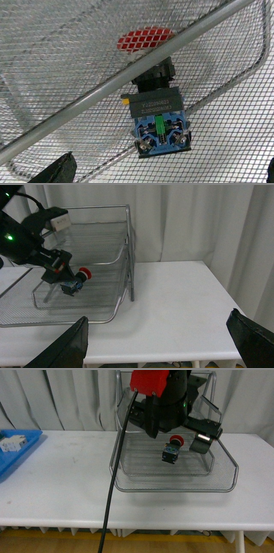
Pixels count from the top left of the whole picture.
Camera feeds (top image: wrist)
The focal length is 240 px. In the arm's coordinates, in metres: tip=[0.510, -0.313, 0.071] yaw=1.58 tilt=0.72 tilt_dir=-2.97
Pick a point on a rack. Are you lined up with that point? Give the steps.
Rack: pixel (134, 74)
Where the gripper would land if lowered straight down: (169, 153)
Error right in the image ≈ -0.016 m
Error up in the image ≈ 0.037 m
Image right, in the arm's axes = (cos(yaw), sin(yaw)) = (cos(1.58), sin(1.58)) = (-0.009, 1.000)
Image up, in the arm's axes = (-sin(yaw), cos(yaw)) = (-1.000, -0.009)
Move = error right × image right + error up × image up = -0.016 × (-0.009, 1.000) + 0.037 × (-1.000, -0.009) = (-0.037, -0.016) m
New position = tip + move = (0.510, -0.313) + (-0.037, -0.016) = (0.473, -0.329) m
Length of the move = √((-0.037)² + (-0.016)²) = 0.040 m
Lined up (within 0.02 m)? 0.040 ≥ 0.02, so no
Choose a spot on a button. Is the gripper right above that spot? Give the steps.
Button: pixel (155, 108)
Where the gripper would land if lowered straight down: (169, 153)
Error right in the image ≈ -0.009 m
Error up in the image ≈ 0.027 m
Image right, in the arm's axes = (cos(yaw), sin(yaw)) = (cos(1.58), sin(1.58)) = (-0.009, 1.000)
Image up, in the arm's axes = (-sin(yaw), cos(yaw)) = (-1.000, -0.009)
Move = error right × image right + error up × image up = -0.009 × (-0.009, 1.000) + 0.027 × (-1.000, -0.009) = (-0.027, -0.009) m
New position = tip + move = (0.510, -0.313) + (-0.027, -0.009) = (0.483, -0.322) m
Length of the move = √((-0.027)² + (-0.009)²) = 0.028 m
Lined up (within 0.02 m)? 0.028 ≥ 0.02, so no
